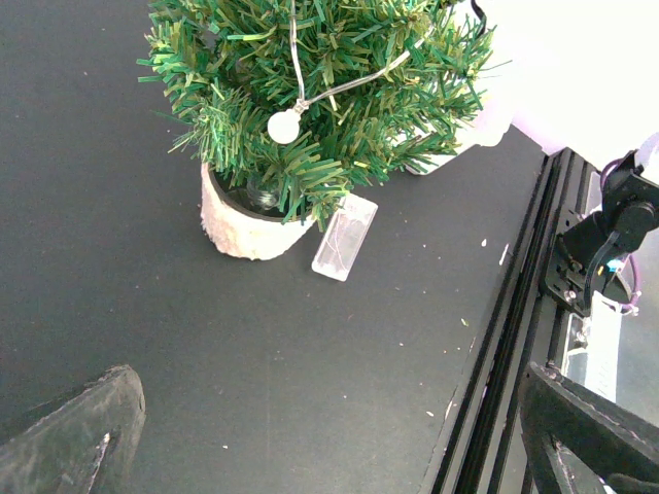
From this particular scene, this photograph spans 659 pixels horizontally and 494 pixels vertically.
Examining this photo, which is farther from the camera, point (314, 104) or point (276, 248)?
point (276, 248)

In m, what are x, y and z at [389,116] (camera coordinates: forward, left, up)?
(0.215, -0.031, 0.071)

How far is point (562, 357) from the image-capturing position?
17.28 inches

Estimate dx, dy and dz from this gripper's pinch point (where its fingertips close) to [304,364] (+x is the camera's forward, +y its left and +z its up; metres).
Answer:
(0.225, 0.022, -0.058)

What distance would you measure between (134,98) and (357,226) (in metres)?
0.261

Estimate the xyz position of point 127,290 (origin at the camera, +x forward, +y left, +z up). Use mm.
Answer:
(298, 150, -30)

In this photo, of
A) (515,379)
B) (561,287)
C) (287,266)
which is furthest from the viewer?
(561,287)

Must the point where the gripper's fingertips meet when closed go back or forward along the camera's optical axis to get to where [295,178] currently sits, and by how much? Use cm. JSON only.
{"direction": "forward", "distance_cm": 12.6}

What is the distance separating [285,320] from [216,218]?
0.100 m

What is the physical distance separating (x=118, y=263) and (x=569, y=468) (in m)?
0.310

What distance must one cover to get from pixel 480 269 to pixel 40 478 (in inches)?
18.21

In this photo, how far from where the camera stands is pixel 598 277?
55.5 centimetres

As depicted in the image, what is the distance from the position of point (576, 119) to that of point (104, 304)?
0.802 m

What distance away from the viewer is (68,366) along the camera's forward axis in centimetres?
25.8

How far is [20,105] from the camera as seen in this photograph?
0.349 m

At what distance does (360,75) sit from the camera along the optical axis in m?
0.192

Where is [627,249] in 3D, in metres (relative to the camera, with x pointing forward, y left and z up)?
(0.471, -0.349, 0.001)

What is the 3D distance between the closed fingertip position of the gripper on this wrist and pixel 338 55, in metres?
0.145

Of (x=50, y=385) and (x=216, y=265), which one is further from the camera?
(x=216, y=265)

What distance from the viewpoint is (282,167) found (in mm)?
231

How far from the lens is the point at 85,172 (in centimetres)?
33.8

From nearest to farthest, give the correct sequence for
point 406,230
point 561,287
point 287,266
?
point 287,266 < point 406,230 < point 561,287

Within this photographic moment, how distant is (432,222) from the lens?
1.574 feet

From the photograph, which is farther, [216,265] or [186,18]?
[216,265]

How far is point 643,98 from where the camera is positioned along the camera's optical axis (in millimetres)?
666

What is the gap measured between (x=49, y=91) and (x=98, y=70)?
0.056m

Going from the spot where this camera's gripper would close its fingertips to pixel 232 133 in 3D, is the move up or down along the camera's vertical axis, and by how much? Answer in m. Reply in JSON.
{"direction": "up", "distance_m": 0.092}
